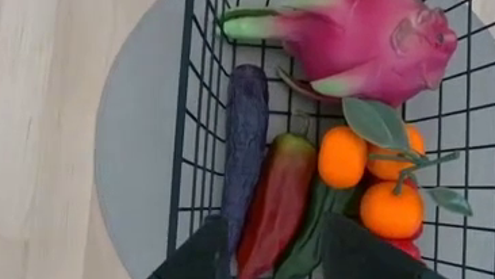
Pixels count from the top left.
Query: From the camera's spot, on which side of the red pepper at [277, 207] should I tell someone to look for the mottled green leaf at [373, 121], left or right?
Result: right
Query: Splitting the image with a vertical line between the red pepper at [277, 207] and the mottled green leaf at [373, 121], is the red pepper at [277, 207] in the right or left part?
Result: left
